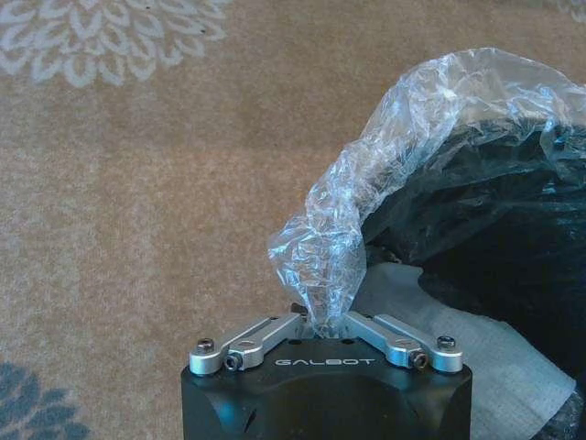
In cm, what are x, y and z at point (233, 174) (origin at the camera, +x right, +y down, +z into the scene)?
(-8.6, -7.1, 50.8)

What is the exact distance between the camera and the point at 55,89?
1.613ft

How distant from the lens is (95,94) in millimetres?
503

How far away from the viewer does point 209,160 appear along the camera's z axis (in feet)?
1.662

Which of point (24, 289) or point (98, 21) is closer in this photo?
point (24, 289)

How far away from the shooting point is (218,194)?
491 millimetres

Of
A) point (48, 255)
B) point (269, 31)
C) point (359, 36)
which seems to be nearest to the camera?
point (48, 255)

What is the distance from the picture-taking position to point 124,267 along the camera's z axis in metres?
0.427

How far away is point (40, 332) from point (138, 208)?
6.74 inches

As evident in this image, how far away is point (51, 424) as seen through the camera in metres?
0.354

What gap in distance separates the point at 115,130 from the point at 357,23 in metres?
0.498

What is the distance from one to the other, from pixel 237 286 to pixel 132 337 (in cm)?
13.0

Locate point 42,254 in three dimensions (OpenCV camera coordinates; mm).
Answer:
(-289, 33, 410)

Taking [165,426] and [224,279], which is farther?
[224,279]

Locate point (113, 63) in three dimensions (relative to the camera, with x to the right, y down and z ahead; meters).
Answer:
(-0.268, -0.239, 0.529)

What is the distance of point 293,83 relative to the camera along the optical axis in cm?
59.9

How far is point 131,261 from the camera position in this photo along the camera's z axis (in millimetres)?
431

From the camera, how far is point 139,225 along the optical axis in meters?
0.449

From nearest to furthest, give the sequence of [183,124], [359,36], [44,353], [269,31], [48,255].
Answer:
1. [44,353]
2. [48,255]
3. [183,124]
4. [269,31]
5. [359,36]

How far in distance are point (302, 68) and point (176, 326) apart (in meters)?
0.461

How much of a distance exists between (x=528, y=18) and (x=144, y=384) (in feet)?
3.572

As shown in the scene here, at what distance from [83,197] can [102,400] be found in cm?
23.7

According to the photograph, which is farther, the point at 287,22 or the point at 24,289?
the point at 287,22
